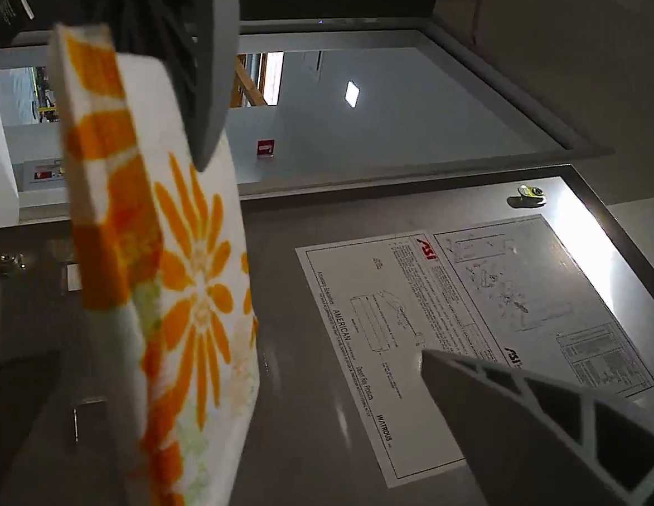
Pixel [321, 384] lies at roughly 0.41m from the camera.
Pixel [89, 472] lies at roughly 0.33m from the camera.
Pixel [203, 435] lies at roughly 0.10m from the camera.
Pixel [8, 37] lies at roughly 0.43m from the camera.
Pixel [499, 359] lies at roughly 0.46m from the camera.
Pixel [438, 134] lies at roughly 2.25m from the camera.
